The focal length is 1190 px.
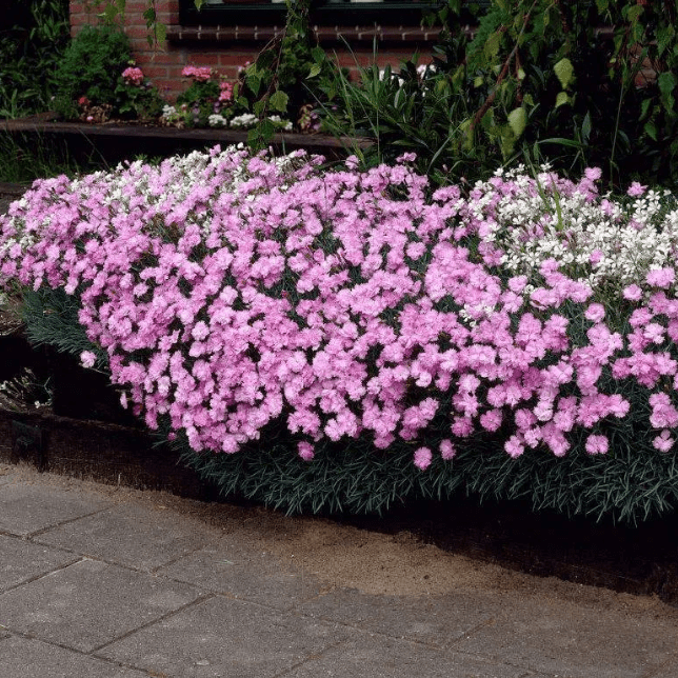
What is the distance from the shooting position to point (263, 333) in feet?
13.1

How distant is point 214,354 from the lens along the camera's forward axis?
13.6 ft

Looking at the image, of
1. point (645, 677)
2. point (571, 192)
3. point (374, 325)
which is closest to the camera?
point (645, 677)

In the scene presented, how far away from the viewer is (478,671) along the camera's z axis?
3205 millimetres

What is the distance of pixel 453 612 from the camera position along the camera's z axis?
3.59 metres

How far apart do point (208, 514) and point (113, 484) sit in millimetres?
527

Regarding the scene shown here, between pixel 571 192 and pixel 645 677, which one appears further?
pixel 571 192

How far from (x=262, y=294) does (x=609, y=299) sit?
1.16 metres

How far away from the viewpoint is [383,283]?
3.93 m

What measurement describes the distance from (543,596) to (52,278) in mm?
2282

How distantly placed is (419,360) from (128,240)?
53.5 inches

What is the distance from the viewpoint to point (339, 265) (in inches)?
164

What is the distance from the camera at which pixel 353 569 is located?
3.92 m

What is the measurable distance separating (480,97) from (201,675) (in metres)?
2.91

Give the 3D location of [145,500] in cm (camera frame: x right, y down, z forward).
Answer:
(-74, 62, 458)

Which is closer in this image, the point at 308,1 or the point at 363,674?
the point at 363,674

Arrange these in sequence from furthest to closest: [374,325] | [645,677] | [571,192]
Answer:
1. [571,192]
2. [374,325]
3. [645,677]

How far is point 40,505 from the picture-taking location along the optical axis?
15.0ft

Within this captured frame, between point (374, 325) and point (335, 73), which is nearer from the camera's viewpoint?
point (374, 325)

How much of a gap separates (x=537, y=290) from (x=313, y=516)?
123 cm

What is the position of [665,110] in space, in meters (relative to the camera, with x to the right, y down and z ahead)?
(1.26, -0.88, 4.61)

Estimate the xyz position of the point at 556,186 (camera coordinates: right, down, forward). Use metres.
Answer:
(0.81, -0.57, 4.43)

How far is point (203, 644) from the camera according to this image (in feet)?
11.1
